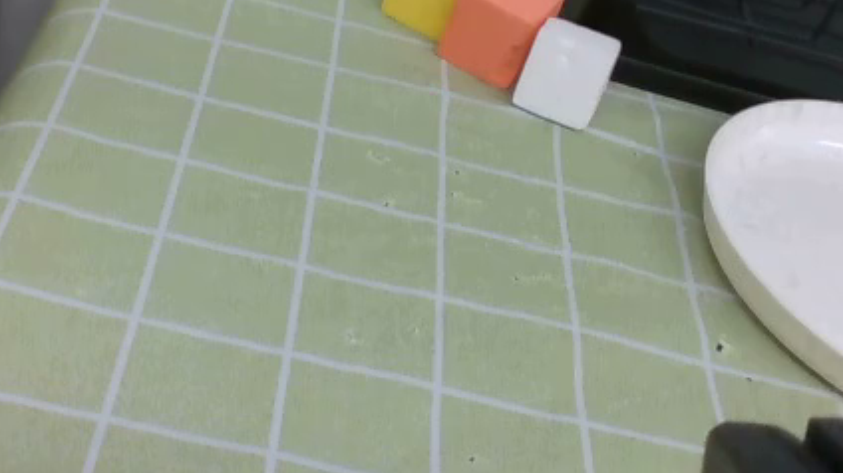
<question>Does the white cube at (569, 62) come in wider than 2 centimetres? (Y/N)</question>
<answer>Y</answer>
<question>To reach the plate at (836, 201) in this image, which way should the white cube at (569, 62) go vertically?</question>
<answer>down</answer>
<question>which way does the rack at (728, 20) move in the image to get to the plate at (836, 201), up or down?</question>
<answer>down</answer>
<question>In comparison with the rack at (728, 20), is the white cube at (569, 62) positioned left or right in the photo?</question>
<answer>left</answer>
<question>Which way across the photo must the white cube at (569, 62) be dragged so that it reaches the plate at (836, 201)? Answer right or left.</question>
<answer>right</answer>
